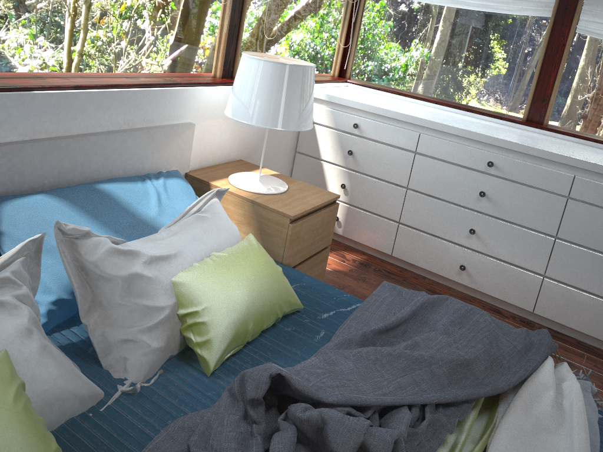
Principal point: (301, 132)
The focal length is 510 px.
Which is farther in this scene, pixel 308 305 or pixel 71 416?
pixel 308 305

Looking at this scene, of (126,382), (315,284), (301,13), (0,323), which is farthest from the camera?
(301,13)

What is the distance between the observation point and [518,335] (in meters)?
1.66

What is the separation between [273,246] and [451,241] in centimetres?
114

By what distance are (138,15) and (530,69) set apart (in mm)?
2333

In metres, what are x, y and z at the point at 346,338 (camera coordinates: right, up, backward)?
(0.13, -0.58, -1.45)

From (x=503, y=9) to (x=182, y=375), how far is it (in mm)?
2725

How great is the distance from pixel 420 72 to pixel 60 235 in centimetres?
269

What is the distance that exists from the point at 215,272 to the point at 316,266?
946 millimetres

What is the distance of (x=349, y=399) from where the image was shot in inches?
45.7

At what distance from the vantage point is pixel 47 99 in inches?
67.6

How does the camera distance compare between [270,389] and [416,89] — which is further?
[416,89]

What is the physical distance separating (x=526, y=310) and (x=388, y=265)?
0.75m

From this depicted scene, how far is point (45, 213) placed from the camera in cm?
158

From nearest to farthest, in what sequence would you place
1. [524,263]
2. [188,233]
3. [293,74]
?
[188,233] → [293,74] → [524,263]

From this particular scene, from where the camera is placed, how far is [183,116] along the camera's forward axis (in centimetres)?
230

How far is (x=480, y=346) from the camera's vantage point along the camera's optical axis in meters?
1.51

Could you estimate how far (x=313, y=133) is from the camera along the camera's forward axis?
3171mm

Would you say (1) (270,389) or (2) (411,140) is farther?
(2) (411,140)

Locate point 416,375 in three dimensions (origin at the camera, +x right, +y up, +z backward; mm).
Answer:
(300, -632, -1340)

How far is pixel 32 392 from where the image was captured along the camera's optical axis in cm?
112

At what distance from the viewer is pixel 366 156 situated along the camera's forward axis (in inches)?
118

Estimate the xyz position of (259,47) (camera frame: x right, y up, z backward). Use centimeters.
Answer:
(-23, 48, -289)
